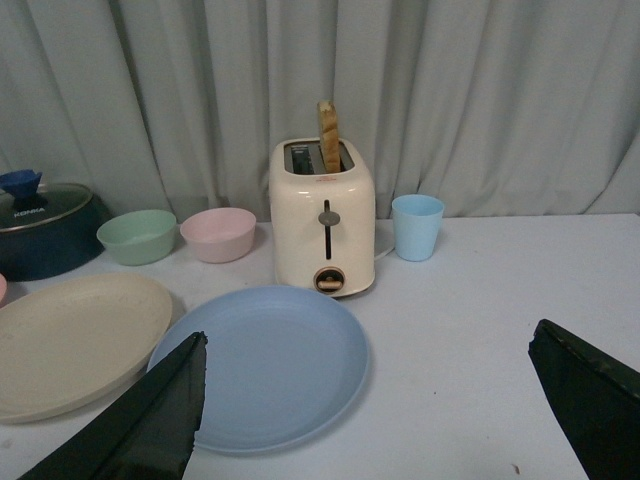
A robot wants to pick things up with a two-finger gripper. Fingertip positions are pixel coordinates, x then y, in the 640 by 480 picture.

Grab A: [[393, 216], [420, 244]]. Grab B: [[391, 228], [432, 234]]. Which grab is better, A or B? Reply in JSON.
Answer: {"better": "A", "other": "finger_hits_object"}

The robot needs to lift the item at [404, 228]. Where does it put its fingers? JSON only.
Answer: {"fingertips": [[389, 226], [446, 229]]}

